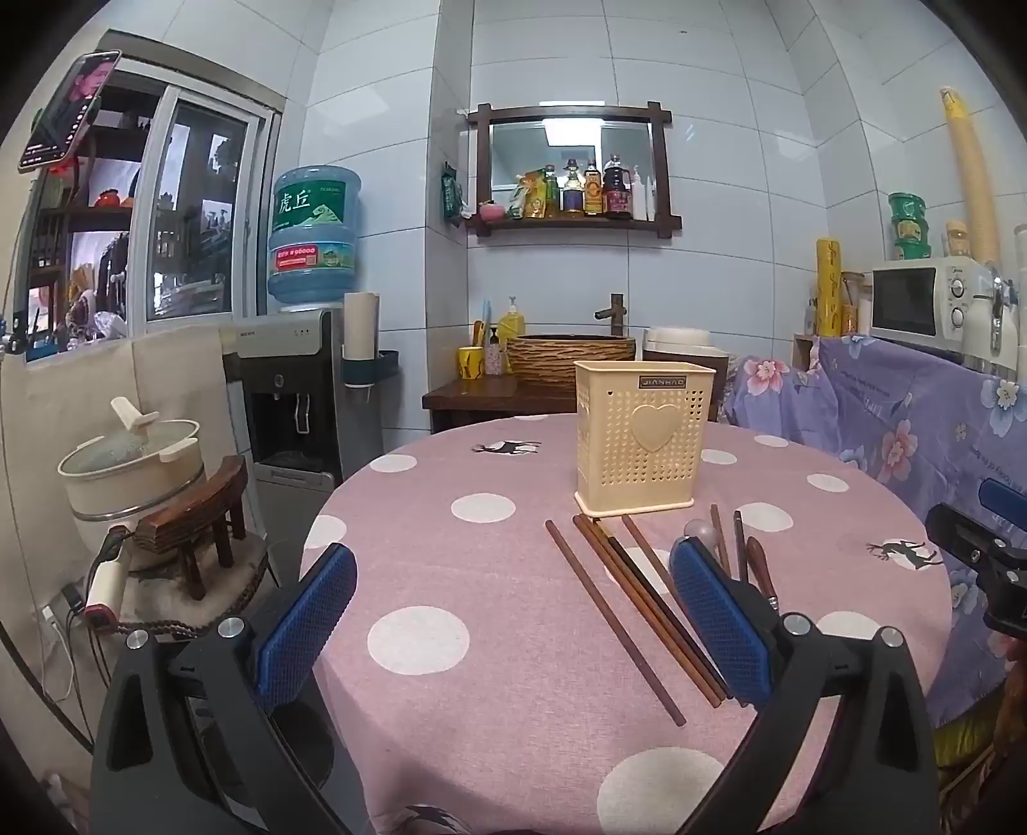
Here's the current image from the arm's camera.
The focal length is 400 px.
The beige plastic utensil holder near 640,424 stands 15 cm high.
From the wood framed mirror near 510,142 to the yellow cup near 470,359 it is 89 cm.
